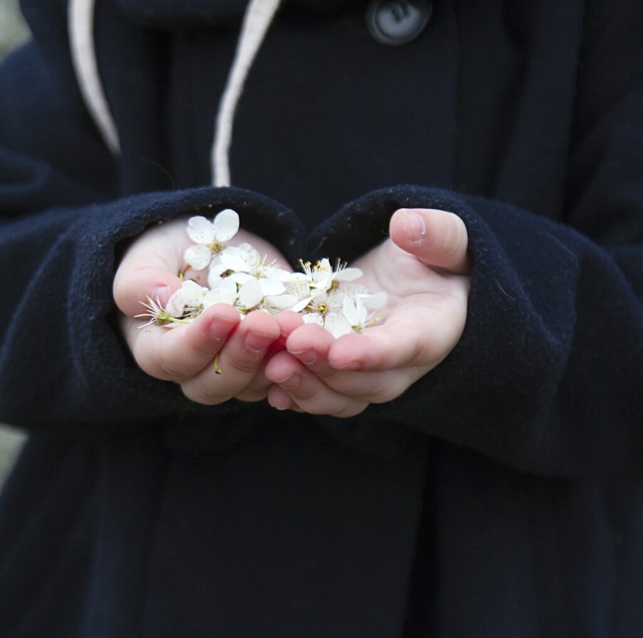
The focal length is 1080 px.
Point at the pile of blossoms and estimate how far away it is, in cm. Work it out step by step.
Position in the image: (264, 284)
Endpoints: (181, 272), (383, 303)
Span in the image = sqrt((383 - 181)^2 + (303 - 272)^2) = 204 px
Physical span ≈ 7.3 cm
Depth = focal length * physical span / span in the image = 1080 * 7.3 / 204 = 38.6 cm
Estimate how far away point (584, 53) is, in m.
0.455
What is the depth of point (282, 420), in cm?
44.9
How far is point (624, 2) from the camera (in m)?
0.444
